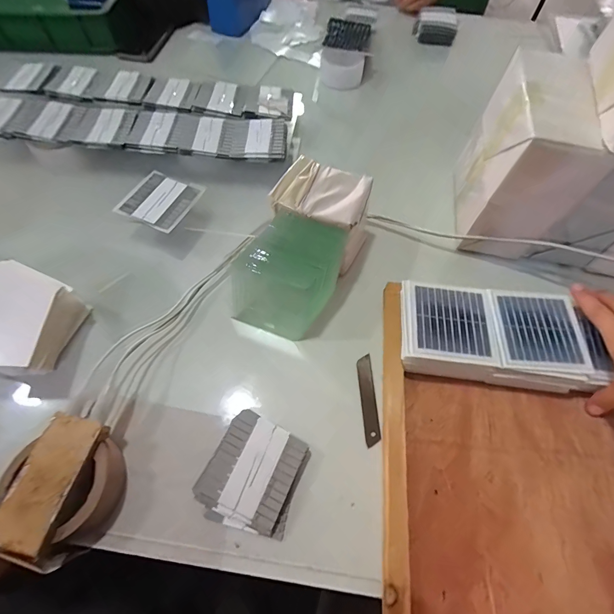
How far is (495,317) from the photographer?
1.240ft

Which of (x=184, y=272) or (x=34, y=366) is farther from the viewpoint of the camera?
(x=184, y=272)

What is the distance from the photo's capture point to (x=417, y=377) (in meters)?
0.40

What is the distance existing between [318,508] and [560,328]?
328 mm

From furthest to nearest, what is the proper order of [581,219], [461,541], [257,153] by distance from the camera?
[257,153]
[581,219]
[461,541]

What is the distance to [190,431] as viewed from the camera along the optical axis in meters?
0.37

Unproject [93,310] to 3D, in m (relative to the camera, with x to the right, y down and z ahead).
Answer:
(-0.272, 0.004, 0.426)

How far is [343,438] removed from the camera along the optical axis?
0.37 metres

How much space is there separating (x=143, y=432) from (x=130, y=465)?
33mm

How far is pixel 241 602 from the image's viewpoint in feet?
0.93

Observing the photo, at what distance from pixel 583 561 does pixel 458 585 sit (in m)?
0.12

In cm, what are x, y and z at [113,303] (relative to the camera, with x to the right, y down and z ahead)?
(-25.7, -0.5, 44.2)

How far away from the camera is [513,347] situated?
1.187 ft

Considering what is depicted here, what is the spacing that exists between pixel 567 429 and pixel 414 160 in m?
0.78

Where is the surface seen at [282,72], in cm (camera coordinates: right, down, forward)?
(-5.1, -49.5, 70.3)

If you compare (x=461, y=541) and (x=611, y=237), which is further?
(x=611, y=237)

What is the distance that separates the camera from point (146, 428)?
366 millimetres

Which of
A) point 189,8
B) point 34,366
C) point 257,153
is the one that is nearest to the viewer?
point 34,366

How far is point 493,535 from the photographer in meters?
0.32

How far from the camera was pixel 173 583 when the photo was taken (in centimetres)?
29.1

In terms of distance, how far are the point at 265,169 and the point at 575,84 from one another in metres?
0.40

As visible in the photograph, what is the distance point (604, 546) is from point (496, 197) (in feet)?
1.23

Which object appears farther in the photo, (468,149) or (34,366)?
(468,149)
